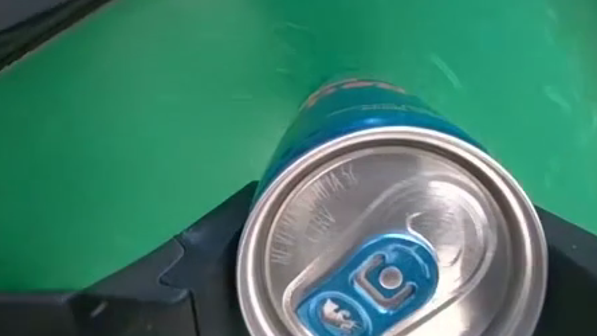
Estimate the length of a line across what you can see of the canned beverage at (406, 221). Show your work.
Actual span ≈ 4.9 cm
Edges: (248, 221), (537, 221)
Span in the image = 537 − 248 = 289 px
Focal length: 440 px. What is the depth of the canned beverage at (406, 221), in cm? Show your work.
Depth = focal length × actual span / span in the image = 440 × 4.9 / 289 = 7.5 cm
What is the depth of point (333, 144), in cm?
7.1
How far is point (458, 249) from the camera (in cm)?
7.4
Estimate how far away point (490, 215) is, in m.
0.075
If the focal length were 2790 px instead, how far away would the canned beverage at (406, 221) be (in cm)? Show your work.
Depth = focal length × actual span / span in the image = 2790 × 4.9 / 289 = 47.3 cm
